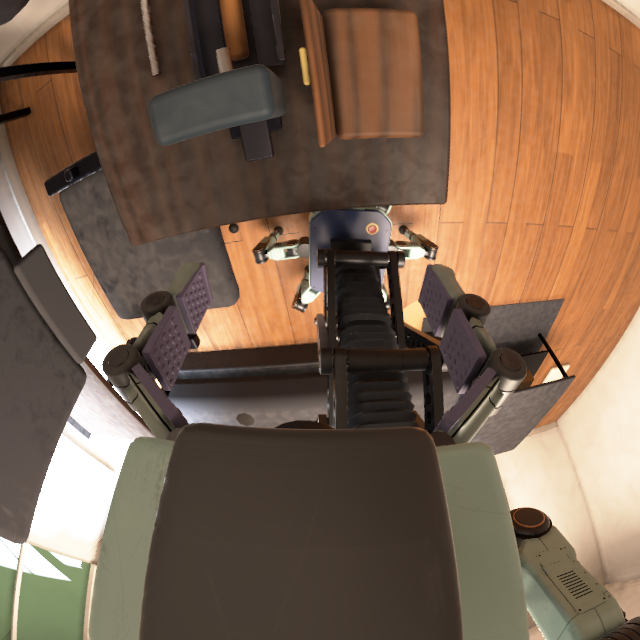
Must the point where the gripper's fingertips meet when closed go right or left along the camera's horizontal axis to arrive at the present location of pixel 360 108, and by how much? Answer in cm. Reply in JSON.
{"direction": "right", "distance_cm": 6.1}

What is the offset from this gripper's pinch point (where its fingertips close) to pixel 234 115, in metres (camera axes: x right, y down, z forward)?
(-0.078, -0.171, 0.078)

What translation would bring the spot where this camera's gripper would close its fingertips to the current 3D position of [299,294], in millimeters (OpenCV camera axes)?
(-92, -98, 1198)

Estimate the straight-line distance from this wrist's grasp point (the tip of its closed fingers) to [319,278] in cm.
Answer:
105.2

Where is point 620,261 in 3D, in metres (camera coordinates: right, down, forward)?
(2.369, -0.461, 1.373)

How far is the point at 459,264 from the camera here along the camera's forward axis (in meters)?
1.469

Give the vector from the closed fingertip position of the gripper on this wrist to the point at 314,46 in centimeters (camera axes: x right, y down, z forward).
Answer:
(-0.4, -28.7, 8.5)

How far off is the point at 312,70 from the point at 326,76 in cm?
8.7

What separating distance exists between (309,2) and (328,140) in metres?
0.190

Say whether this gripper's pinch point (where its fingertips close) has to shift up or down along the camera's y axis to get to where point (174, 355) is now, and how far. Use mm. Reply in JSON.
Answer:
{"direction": "down", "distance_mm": 34}

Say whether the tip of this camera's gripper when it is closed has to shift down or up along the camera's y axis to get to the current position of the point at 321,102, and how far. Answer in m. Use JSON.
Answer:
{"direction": "up", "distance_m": 0.232}

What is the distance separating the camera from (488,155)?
1.056 metres

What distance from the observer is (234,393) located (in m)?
1.624

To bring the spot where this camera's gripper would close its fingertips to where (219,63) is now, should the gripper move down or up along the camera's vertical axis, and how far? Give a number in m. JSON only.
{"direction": "up", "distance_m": 0.291}

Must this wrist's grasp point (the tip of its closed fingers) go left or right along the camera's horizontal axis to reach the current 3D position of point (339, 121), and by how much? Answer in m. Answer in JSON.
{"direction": "right", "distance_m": 0.031}

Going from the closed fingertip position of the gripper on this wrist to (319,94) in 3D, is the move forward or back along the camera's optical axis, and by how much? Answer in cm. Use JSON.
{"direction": "forward", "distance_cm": 12.0}

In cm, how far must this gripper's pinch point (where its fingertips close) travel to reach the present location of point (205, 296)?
5.4

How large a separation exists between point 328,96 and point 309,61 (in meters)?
0.093

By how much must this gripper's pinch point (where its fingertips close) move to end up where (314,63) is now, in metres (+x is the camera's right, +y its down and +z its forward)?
(-0.004, -0.262, 0.093)

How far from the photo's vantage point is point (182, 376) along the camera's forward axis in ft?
5.903
